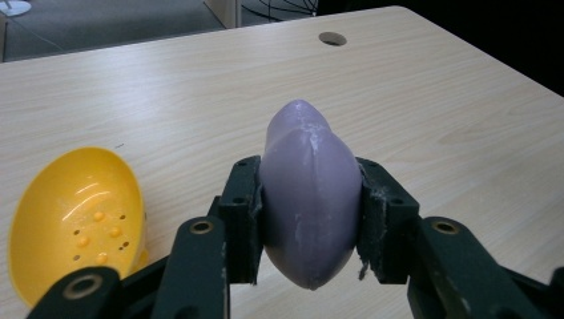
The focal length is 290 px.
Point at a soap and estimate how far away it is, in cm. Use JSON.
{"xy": [310, 176], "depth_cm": 7.7}
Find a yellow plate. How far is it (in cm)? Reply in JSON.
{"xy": [79, 218], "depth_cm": 22.4}
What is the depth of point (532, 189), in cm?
32.2
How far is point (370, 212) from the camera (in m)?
0.081
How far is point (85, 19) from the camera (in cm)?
207.1
